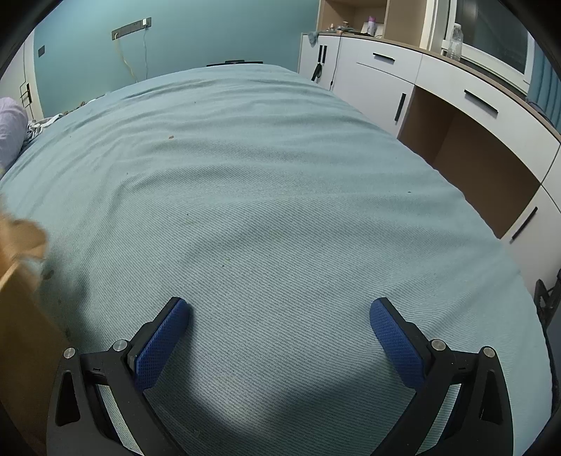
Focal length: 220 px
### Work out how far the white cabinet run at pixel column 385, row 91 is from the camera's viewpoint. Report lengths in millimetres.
Maybe 754 mm.

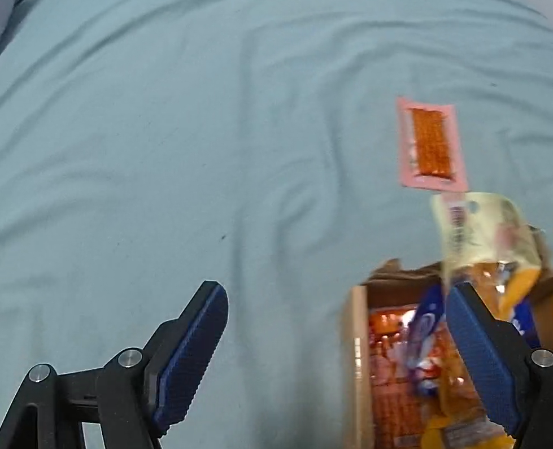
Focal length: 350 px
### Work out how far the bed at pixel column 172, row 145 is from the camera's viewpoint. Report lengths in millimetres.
Maybe 319 mm.

